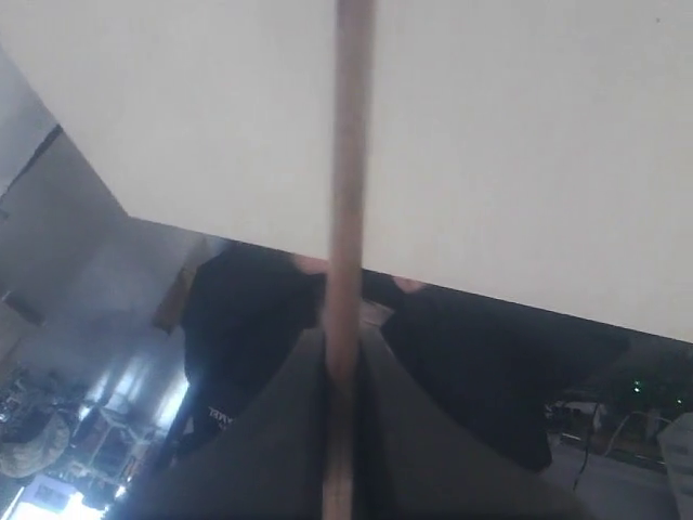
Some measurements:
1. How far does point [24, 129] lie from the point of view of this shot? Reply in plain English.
Maybe 740 mm.
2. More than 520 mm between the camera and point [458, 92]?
No.
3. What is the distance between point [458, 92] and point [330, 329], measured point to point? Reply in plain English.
About 245 mm apart.
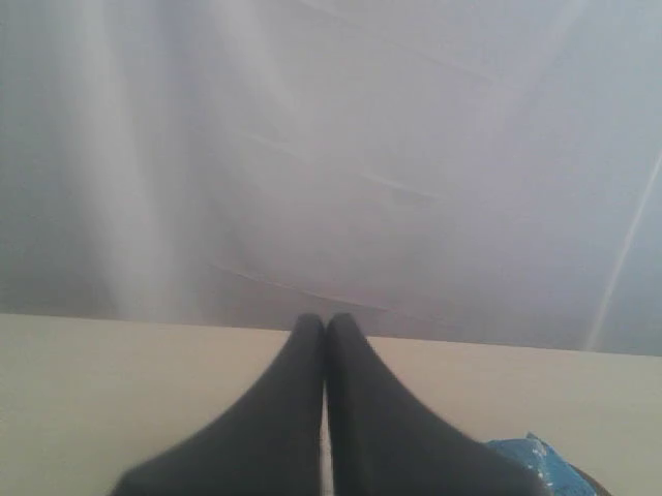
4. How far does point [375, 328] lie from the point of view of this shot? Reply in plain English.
Maybe 1140 mm.
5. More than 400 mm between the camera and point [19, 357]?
Yes.
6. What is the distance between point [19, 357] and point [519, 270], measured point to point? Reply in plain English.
About 947 mm apart.
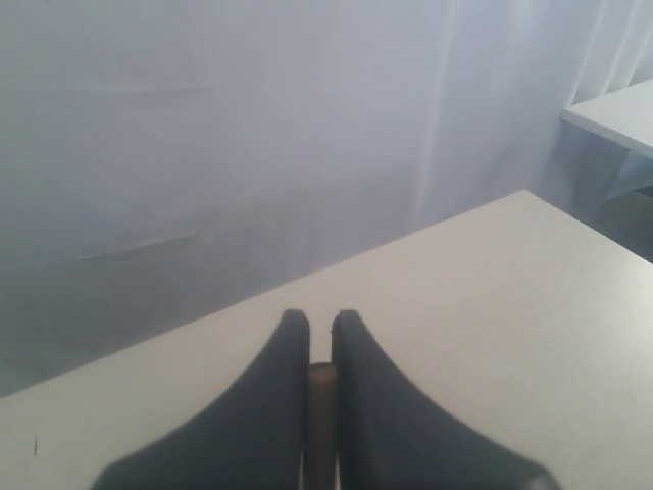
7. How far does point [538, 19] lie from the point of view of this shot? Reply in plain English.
Maybe 1010 mm.
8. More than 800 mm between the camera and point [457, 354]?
No.
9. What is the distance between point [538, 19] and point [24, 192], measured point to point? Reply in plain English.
About 964 mm apart.
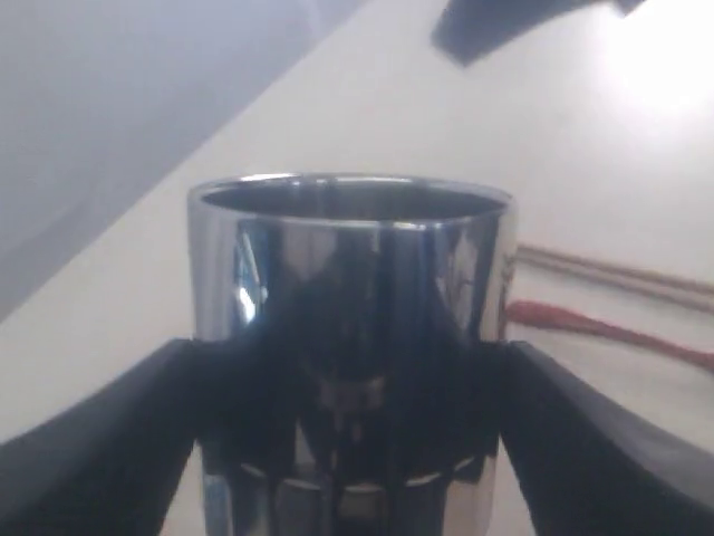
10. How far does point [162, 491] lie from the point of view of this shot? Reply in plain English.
Maybe 99 mm.
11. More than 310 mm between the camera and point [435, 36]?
Yes.
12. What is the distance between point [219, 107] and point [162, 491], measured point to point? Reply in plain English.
About 895 mm apart.
